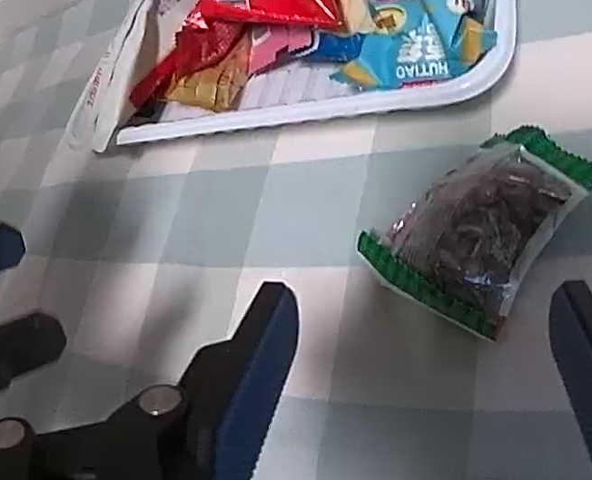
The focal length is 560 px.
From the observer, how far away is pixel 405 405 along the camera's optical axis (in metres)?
0.183

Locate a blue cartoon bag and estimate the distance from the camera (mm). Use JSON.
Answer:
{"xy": [419, 29], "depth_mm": 211}

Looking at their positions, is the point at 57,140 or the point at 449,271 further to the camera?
the point at 57,140

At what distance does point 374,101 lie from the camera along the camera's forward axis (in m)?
0.212

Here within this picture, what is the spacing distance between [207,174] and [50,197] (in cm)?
15.0

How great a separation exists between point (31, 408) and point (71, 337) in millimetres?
50

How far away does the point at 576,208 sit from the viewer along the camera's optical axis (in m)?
0.178

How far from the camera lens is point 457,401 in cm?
17.4

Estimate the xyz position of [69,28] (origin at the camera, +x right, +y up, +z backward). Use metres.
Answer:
(-0.234, 0.194, -0.492)

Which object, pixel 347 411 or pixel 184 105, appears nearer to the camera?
pixel 347 411

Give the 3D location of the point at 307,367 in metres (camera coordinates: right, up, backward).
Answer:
(0.003, -0.048, -0.209)

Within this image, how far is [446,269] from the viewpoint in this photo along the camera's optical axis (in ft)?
0.586

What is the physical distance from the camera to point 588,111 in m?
0.191

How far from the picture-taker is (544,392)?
6.27 inches

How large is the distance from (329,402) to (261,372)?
0.106m

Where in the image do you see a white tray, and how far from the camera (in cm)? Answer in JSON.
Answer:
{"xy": [329, 112], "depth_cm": 22.5}

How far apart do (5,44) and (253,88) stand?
1.513ft

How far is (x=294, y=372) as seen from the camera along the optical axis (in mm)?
211

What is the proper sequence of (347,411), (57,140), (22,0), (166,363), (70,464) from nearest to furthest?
(70,464) → (347,411) → (166,363) → (57,140) → (22,0)
